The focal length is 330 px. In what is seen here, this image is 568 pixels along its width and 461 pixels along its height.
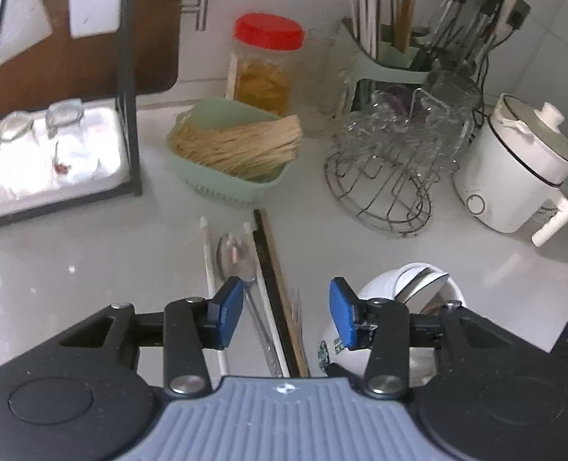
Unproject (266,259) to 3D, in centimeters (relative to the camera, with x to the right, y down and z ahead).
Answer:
(-1.8, 3.0, 35.5)

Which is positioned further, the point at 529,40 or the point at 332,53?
the point at 529,40

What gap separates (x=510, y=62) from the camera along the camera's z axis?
752 millimetres

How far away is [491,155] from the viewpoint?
0.436 metres

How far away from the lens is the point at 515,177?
0.411 metres

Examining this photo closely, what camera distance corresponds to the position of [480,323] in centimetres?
8.2

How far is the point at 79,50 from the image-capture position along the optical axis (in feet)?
0.900

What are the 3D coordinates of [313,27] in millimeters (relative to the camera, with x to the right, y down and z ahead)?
(45, -317, 454)

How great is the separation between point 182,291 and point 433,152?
0.378 m

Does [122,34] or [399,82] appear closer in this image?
[122,34]

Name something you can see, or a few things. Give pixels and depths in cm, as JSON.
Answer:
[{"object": "counter", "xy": [109, 266], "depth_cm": 30.4}, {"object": "white chopstick", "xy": [210, 267], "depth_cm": 33.2}, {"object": "small fork", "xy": [297, 315], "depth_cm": 32.2}, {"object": "dark chopstick", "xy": [275, 280], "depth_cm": 34.1}]

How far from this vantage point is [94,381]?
57mm

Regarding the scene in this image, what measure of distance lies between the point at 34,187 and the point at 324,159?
0.396m

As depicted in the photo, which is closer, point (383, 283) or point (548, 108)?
point (383, 283)

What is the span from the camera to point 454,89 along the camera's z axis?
44.7 centimetres

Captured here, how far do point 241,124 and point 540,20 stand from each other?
3.251ft

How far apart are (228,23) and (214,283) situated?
0.349 metres

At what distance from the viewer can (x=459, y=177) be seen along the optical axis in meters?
0.517
